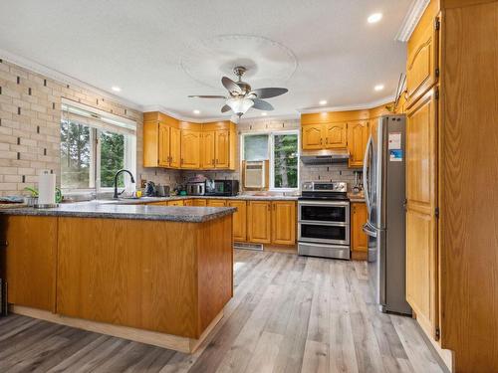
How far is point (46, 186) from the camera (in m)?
2.227
